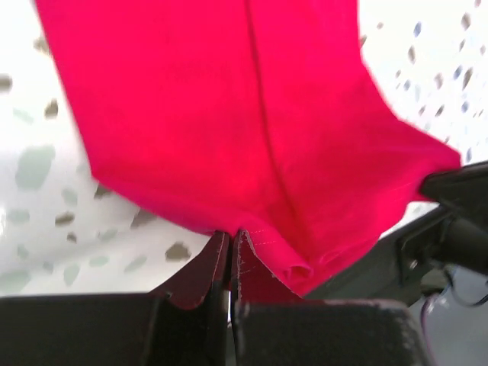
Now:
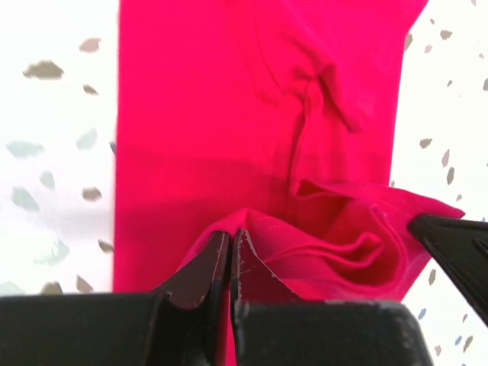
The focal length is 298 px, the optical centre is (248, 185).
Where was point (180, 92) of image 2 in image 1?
out of view
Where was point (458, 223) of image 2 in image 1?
moved
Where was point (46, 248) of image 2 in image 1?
out of view
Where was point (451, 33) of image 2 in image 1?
out of view
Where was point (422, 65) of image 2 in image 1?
out of view
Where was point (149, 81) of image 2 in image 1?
out of view
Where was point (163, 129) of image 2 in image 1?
out of view
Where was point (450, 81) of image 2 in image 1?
out of view
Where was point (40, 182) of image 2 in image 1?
out of view
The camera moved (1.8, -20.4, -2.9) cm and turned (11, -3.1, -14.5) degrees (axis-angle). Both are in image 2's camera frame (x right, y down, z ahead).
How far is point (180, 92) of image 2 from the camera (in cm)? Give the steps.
In image 1: out of view, so can't triangulate
Depth by eye ≈ 19.2 cm
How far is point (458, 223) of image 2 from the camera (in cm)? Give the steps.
In image 1: it moved, so can't triangulate
Depth by eye ≈ 17.3 cm
